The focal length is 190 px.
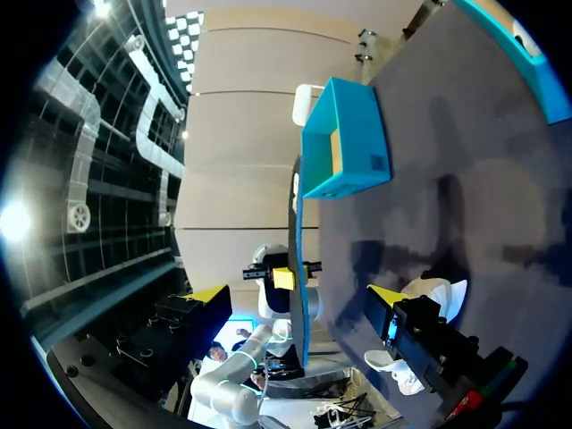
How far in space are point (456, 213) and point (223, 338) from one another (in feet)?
7.414

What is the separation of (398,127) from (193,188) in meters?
1.781

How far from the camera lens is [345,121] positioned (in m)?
0.400

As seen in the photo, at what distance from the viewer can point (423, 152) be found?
310 mm

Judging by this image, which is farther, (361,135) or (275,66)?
(275,66)

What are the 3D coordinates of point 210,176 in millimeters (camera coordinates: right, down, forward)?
(-881, -432, 1697)

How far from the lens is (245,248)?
1.708 metres

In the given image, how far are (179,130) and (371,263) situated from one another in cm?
698.2

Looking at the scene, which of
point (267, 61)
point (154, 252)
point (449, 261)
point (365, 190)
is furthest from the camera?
point (154, 252)

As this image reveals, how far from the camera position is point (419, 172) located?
0.329 meters

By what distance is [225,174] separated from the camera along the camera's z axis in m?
1.740

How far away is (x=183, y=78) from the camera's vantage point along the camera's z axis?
366.4 centimetres

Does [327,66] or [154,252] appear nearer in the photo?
[327,66]

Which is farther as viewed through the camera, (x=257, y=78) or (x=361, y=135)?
(x=257, y=78)

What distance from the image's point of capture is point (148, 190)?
4348 mm

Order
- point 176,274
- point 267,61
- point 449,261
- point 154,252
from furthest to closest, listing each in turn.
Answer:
1. point 176,274
2. point 154,252
3. point 267,61
4. point 449,261

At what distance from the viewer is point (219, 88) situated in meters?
1.454

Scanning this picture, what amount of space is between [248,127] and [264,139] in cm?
22.3

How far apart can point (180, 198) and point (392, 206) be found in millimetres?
1783

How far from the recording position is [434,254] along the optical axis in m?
0.292

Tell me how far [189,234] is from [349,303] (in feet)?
4.888

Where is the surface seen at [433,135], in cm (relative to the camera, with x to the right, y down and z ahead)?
(26.6, -16.8, 27.5)

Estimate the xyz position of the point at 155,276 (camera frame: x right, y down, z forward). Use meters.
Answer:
(-4.261, 1.693, 4.237)
